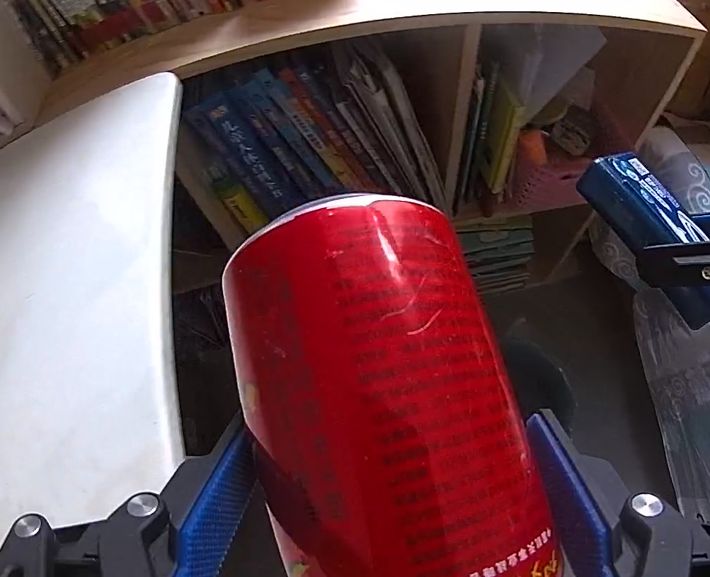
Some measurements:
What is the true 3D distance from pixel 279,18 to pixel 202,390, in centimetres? 74.1 centimetres
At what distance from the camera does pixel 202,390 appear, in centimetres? 85.8 centimetres
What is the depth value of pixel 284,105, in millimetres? 472 millimetres
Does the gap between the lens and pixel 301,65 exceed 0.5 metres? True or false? false
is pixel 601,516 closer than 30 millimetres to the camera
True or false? false
